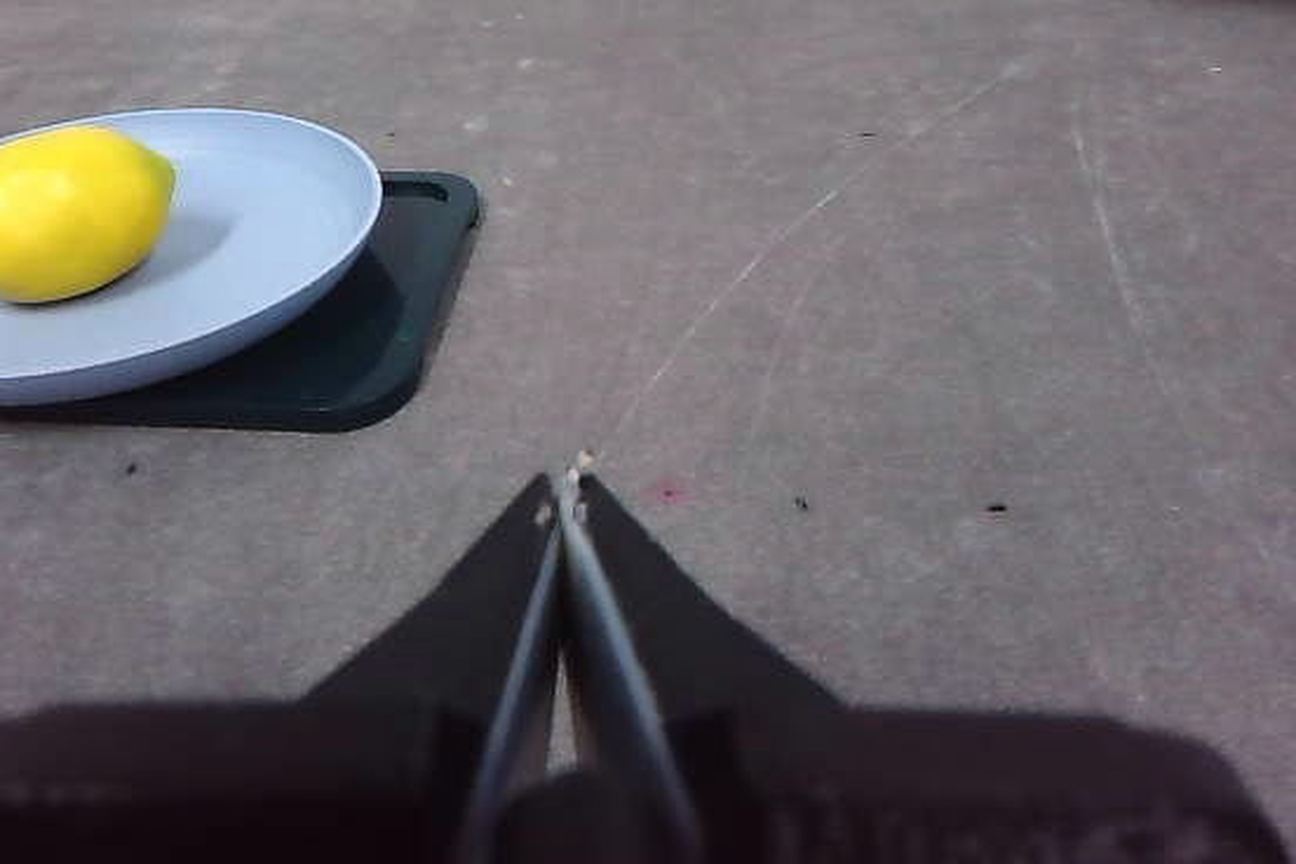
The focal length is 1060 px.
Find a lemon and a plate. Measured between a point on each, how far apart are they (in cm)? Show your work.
Lemon: pixel (52, 212), depth ≈ 35.0 cm
Plate: pixel (275, 205), depth ≈ 42.7 cm
Gap across the image ≈ 5.3 cm
Depth gap = 42.7 − 35.0 = 7.7 cm
Distance = √(gap across the image² + depth gap²) = √(5.3² + 7.7²) = 9.3 cm
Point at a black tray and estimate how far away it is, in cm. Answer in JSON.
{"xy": [343, 365], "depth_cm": 35.1}
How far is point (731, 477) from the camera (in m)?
0.310
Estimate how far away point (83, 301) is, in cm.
38.0
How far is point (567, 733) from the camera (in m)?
0.241
